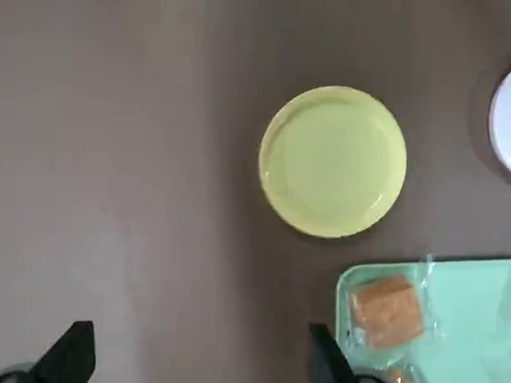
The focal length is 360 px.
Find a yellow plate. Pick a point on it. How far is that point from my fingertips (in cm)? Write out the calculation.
Where the fingertips would meet: pixel (203, 328), depth ≈ 15.6 cm
Yellow plate: pixel (331, 155), depth ≈ 46.0 cm
Forward = object depth - fingertip depth = 46.0 - 15.6 = 30.4 cm
Right of the fingertips ≈ 14.7 cm
Down from the fingertips ≈ -12.0 cm
Straight-line distance = √(forward² + right² + down²) = √(30.4² + 14.7² + (-12.0)²) = 35.8 cm
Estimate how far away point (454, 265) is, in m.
0.481
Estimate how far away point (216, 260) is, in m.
0.468
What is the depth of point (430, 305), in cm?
48.5
